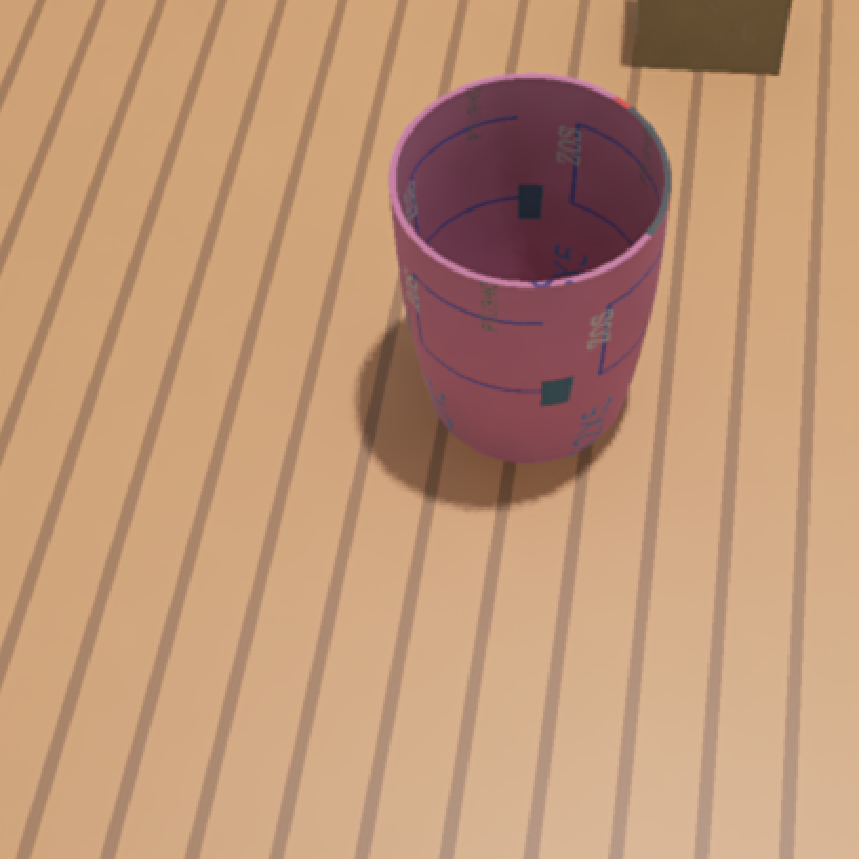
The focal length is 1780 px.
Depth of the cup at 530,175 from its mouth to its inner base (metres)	0.078
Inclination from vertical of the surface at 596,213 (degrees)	4
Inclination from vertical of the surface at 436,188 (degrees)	2
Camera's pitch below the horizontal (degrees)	57
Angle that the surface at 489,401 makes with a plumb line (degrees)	5
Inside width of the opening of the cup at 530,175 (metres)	0.061
